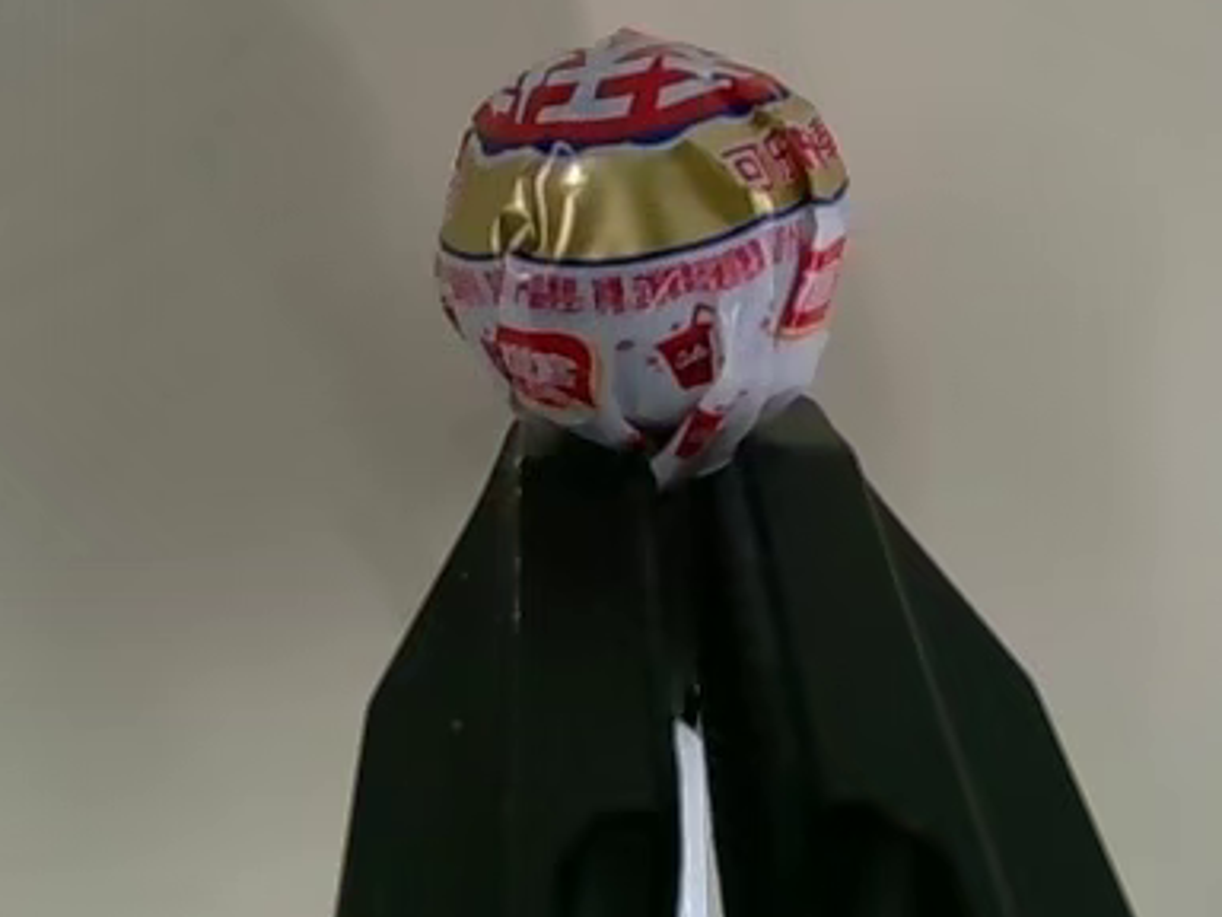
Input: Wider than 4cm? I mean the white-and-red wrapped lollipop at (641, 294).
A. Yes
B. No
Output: B. No
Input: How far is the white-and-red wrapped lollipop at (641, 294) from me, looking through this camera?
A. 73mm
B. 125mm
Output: A. 73mm
